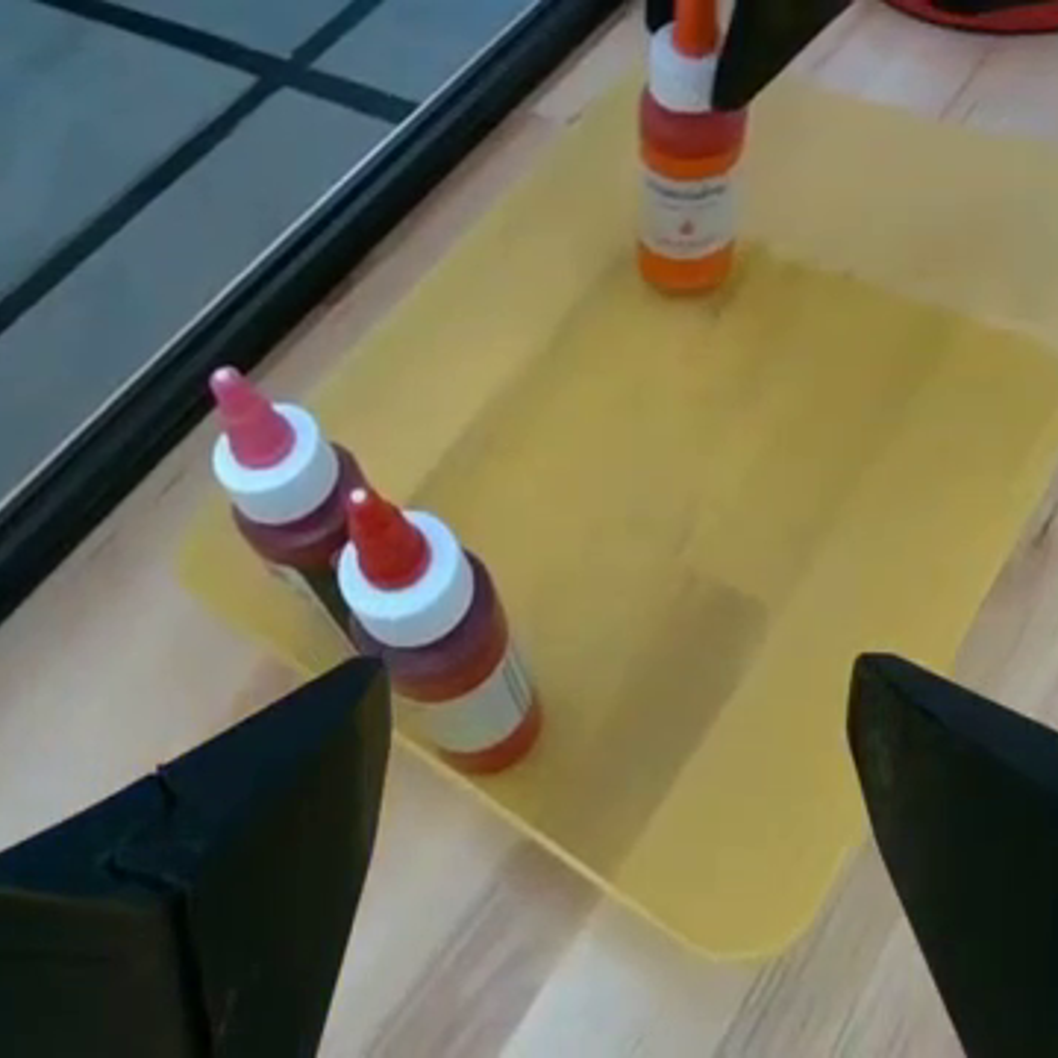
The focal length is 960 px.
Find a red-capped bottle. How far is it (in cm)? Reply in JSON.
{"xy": [409, 577], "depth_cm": 19.5}
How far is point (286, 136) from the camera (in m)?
1.891
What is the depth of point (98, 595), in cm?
33.1
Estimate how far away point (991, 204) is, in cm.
32.8
